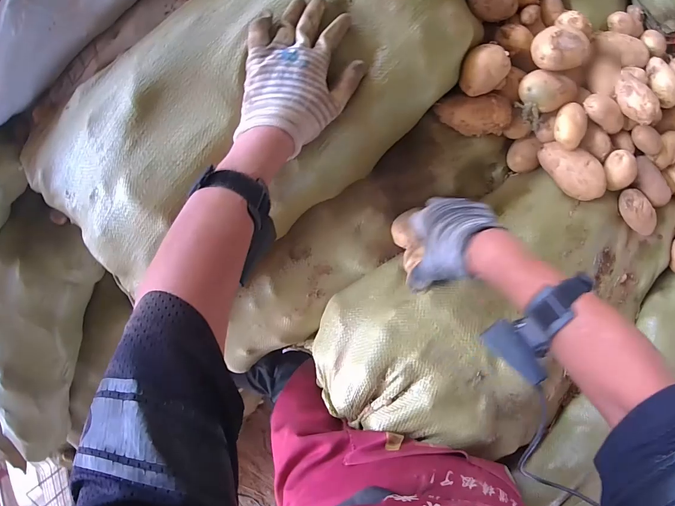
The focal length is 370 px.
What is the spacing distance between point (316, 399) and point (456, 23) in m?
0.548

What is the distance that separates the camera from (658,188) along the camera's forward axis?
0.403m

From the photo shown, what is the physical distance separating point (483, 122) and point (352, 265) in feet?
0.879

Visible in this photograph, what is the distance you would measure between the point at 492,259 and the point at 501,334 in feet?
0.221

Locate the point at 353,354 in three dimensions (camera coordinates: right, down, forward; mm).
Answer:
(17, 125, 441)

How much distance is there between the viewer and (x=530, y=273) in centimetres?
27.6

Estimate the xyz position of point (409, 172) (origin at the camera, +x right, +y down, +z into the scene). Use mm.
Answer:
(96, -110, 486)

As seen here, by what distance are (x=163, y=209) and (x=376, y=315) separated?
10.85 inches

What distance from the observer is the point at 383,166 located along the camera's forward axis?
0.475m

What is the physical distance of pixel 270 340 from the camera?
57.6 cm

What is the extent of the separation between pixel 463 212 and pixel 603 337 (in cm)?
19.1

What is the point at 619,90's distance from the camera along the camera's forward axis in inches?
14.32

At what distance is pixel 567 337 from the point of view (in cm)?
24.4

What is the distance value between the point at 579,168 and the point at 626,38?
26.8 cm

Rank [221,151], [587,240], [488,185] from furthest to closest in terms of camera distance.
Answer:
[488,185], [587,240], [221,151]

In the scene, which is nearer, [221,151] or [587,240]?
[221,151]

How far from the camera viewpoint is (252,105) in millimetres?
335

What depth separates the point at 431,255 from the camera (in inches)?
14.65

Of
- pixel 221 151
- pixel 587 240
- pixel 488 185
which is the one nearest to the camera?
pixel 221 151

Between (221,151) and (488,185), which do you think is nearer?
(221,151)

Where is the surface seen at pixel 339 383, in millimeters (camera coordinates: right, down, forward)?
(-3, 164, 448)

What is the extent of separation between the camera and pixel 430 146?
48.0 centimetres

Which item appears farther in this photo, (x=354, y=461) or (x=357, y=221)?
(x=357, y=221)
